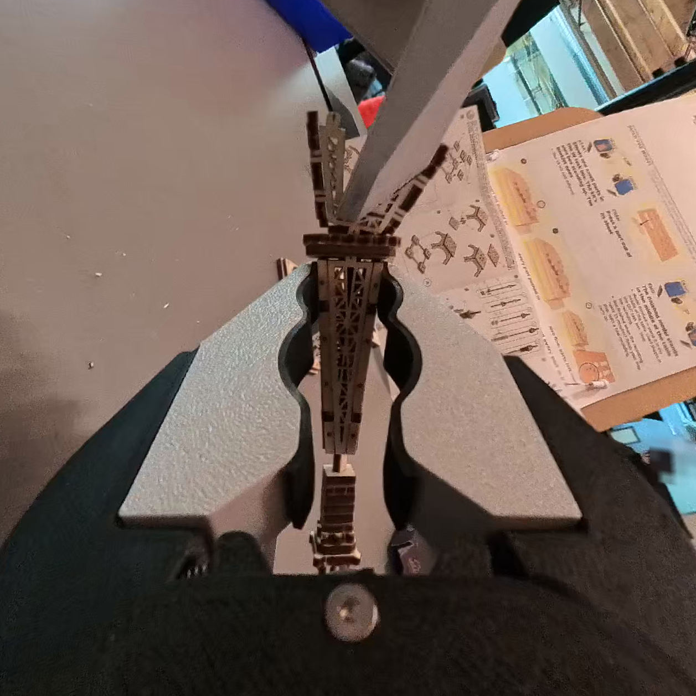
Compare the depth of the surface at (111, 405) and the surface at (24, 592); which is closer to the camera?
surface at (24, 592)
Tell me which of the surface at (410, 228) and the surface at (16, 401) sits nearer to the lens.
surface at (16, 401)
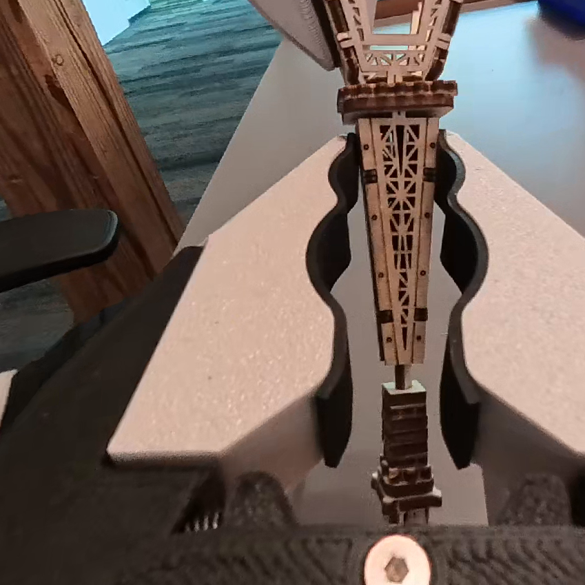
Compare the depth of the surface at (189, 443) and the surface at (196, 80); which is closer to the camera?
surface at (189, 443)
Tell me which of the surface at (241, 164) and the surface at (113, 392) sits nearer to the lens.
surface at (113, 392)
